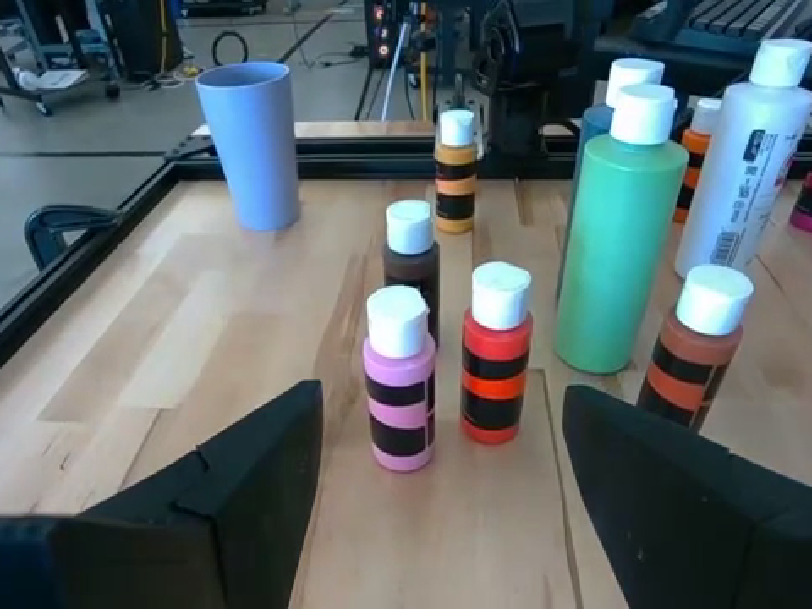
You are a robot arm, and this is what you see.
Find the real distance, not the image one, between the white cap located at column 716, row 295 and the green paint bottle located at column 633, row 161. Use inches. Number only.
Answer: 2.9
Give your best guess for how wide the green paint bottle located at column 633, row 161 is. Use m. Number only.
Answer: 0.047
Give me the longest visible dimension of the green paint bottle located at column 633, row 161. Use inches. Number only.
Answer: 6.4
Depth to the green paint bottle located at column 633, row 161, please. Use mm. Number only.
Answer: 258
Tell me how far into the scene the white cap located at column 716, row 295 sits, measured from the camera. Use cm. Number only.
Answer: 23.5
